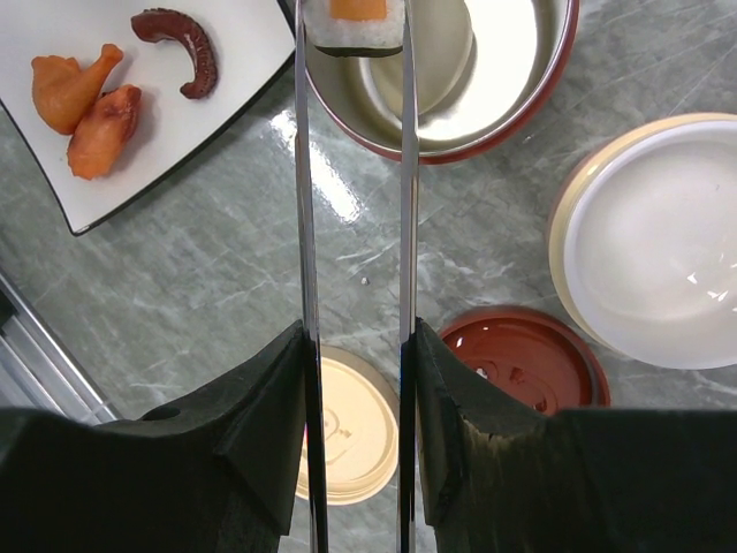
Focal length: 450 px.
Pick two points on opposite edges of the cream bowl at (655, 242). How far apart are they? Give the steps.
Actual size ≈ 10.6 cm
Opposite edges: (641, 127), (641, 361)
Size in the image = 361 - 127 = 234 px
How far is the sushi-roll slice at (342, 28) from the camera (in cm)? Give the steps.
Actual size ≈ 3.7 cm
Opposite edges: (305, 28), (403, 28)
Size in the image = 403 - 305 = 98 px
Depth = focal length · actual size / size in the image = 450 · 3.7 / 98 = 17.0 cm
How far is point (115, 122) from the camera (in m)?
0.281
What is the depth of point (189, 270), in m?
0.330
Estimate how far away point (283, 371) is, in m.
0.103
